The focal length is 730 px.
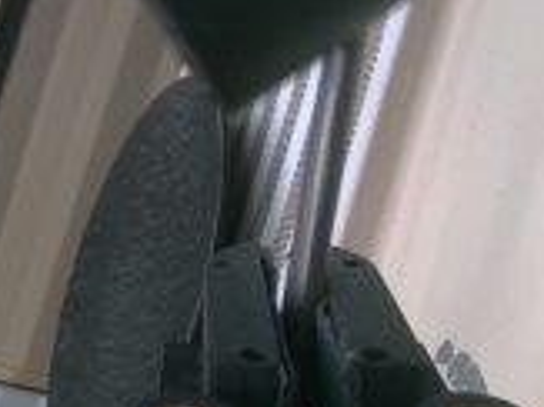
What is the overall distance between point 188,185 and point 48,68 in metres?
1.17

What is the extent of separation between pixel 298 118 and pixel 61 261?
4.059 ft

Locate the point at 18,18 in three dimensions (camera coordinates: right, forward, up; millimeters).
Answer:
(-383, 1083, 278)

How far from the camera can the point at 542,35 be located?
0.608 ft

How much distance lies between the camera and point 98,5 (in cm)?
144.6

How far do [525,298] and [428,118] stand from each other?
0.228 ft

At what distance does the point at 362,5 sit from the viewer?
0.07m

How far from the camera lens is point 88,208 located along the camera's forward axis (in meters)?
1.46

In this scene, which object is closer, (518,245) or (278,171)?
(518,245)

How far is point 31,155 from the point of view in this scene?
1.40 m

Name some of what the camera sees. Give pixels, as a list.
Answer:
- thin handle [315, 198]

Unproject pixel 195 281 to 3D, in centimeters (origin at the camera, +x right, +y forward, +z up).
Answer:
(-3.3, 30.3, -3.3)

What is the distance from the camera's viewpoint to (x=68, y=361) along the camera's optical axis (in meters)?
0.40

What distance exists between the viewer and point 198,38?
2.60 inches

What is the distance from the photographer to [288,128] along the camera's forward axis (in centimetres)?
29.3

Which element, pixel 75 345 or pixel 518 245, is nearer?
pixel 518 245

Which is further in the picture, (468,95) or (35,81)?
(35,81)

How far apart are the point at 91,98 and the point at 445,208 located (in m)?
1.34
